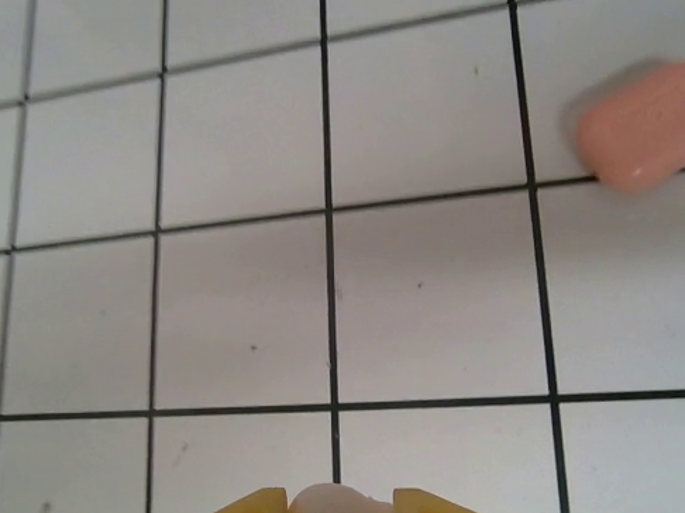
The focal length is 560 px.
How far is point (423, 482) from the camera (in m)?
0.252
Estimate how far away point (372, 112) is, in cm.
29.2
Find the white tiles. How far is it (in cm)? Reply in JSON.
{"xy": [248, 313], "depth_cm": 28.9}
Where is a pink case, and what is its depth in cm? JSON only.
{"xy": [656, 123], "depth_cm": 23.7}
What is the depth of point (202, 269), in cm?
30.1
